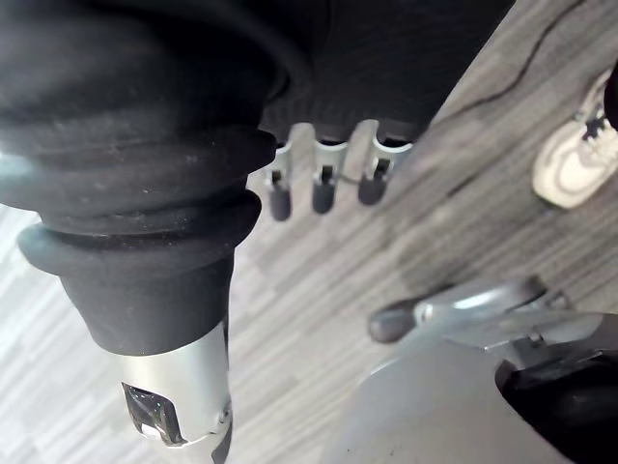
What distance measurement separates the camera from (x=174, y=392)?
0.078m

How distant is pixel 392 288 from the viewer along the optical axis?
1.795ft

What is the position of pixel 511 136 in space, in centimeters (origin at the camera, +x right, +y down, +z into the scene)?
(35.4, -18.2, 48.8)

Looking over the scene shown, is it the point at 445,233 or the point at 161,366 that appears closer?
the point at 161,366

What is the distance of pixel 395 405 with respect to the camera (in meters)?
0.165

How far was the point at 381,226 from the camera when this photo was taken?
551 mm

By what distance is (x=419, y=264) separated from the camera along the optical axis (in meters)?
0.533

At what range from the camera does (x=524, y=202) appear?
0.484m

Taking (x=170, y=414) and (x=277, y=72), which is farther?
(x=170, y=414)

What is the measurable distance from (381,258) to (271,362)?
0.320m

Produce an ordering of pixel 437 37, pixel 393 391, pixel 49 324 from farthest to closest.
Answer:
pixel 49 324
pixel 393 391
pixel 437 37

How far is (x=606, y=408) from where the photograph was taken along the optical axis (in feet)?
0.478

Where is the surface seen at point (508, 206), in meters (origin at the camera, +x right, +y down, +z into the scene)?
(0.350, -0.065, 0.491)

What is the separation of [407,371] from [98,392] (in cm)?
89.5

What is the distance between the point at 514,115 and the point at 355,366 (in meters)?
0.527

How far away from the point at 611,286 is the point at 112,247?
658 millimetres

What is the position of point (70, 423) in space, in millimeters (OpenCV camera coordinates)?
(-644, 502, 809)

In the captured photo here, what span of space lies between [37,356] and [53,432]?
226mm

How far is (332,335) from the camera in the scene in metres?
0.584

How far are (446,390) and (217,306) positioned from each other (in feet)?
0.475

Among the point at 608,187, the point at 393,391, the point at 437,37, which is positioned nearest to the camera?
the point at 437,37

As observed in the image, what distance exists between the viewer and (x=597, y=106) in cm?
44.6

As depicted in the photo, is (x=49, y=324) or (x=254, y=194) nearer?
(x=254, y=194)
